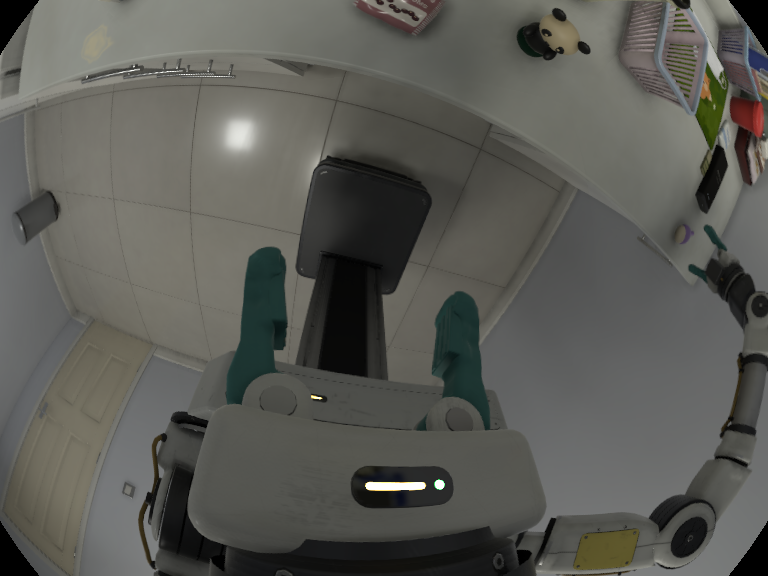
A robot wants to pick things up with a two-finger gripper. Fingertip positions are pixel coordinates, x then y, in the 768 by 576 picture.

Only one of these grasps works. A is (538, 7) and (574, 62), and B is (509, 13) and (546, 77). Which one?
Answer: A

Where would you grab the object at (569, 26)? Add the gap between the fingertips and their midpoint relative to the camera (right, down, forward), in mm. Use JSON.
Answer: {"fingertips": [[537, 5], [570, 67]], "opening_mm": 71, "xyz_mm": [161, -237, 136]}

